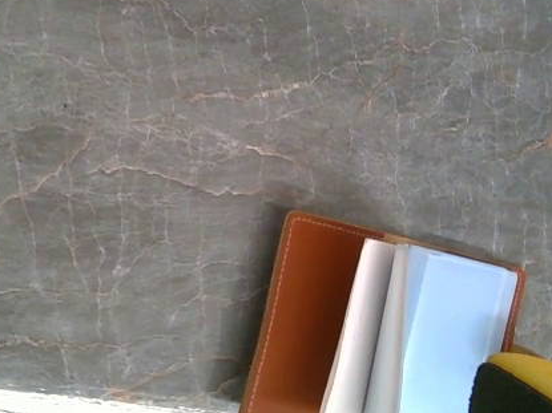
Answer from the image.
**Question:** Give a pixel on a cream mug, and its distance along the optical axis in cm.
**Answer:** I don't see any cream mug in this image.

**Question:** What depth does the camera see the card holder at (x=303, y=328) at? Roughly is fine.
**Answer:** approx. 25 centimeters

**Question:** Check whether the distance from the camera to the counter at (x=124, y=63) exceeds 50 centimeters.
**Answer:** no

